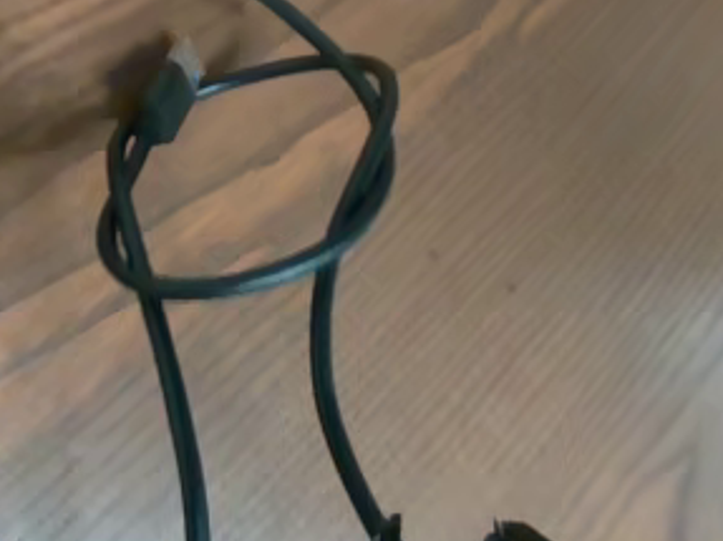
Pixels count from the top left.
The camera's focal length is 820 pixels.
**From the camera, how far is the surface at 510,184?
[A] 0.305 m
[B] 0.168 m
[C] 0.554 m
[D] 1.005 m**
A

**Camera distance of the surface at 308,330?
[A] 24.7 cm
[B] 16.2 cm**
A

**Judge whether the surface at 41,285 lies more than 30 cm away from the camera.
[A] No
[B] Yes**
A

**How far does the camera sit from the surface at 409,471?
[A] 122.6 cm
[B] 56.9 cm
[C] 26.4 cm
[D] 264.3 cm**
C

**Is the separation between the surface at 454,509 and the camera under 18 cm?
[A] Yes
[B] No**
B

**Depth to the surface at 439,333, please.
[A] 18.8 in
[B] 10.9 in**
B

